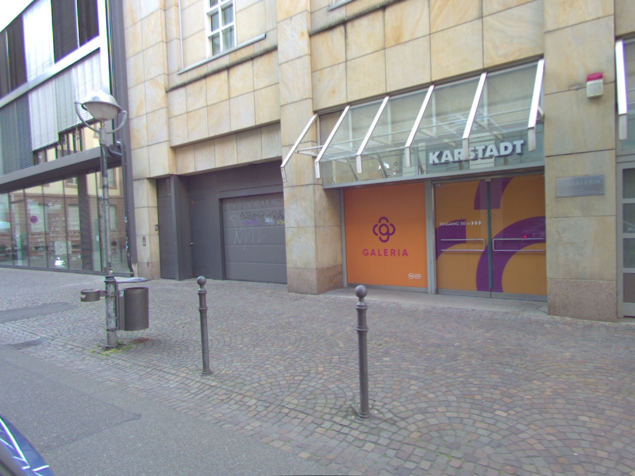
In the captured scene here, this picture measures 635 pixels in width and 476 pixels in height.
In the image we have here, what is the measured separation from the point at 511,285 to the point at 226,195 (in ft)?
24.6

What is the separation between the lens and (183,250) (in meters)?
11.9

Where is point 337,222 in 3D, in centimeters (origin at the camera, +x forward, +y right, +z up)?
(912, 45, 35)

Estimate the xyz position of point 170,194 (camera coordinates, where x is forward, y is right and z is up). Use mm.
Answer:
(12192, -4519, 1306)

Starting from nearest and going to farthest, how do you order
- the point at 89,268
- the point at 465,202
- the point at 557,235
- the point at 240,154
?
the point at 557,235 → the point at 465,202 → the point at 240,154 → the point at 89,268

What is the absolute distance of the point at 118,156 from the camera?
40.9 feet

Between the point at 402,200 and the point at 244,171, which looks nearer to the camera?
the point at 402,200

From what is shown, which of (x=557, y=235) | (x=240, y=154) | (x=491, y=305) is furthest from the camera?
(x=240, y=154)

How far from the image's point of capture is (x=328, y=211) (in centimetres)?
886

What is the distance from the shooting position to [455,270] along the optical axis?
7.82m

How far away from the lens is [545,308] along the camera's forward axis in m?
6.54

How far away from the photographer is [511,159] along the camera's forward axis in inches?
255

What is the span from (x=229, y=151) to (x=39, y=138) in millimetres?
11243

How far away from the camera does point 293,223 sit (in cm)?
881

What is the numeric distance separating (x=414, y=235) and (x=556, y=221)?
102 inches

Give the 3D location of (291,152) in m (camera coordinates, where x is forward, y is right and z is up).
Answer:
(8.75, -0.59, 1.84)

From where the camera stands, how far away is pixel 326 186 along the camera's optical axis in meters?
8.64

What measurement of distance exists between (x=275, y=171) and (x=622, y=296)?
7290 millimetres

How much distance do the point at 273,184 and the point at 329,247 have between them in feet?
7.73

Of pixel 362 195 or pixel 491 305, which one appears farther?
pixel 362 195

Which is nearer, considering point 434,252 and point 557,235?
point 557,235

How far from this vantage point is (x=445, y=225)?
7906 millimetres

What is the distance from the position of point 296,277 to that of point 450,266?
3265 millimetres
